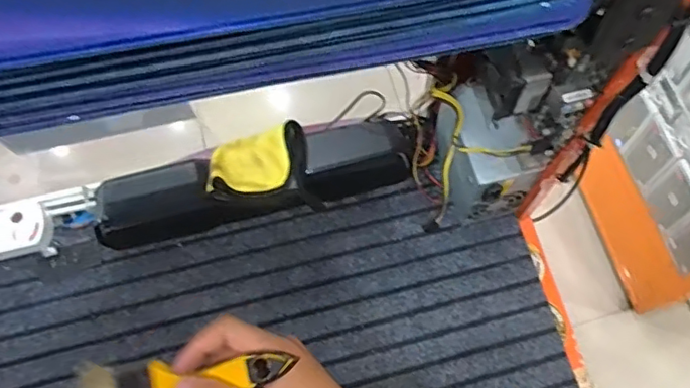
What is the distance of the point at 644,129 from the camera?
124.3 cm

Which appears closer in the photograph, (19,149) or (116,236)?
(19,149)

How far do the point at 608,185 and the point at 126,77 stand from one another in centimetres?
142.7

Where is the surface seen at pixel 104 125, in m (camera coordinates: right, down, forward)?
(-0.284, -0.080, 0.710)

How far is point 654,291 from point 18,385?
1370 mm

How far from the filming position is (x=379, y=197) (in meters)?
0.83

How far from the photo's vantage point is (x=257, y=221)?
82.6 cm

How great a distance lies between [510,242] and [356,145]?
260 mm

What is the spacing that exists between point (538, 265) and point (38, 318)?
0.69m

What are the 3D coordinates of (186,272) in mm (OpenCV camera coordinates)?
(-216, 110, 803)

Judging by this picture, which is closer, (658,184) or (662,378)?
(658,184)

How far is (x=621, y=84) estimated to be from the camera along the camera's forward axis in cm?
48.3

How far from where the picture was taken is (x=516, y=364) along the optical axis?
0.73 m

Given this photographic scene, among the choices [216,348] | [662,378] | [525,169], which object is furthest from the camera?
[662,378]

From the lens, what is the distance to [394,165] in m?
0.82

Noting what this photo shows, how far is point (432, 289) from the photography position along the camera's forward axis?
2.550ft

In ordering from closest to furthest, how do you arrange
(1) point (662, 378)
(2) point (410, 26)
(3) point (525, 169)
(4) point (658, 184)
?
1. (2) point (410, 26)
2. (3) point (525, 169)
3. (4) point (658, 184)
4. (1) point (662, 378)

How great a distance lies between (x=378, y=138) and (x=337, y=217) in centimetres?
12.9

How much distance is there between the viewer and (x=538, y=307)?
76.0cm

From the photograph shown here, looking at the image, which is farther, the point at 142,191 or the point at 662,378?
the point at 662,378

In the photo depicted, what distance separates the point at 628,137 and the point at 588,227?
1.118ft

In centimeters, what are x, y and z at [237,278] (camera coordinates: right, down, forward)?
(-14.6, 11.8, 79.6)

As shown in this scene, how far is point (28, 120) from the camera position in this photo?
0.951 feet
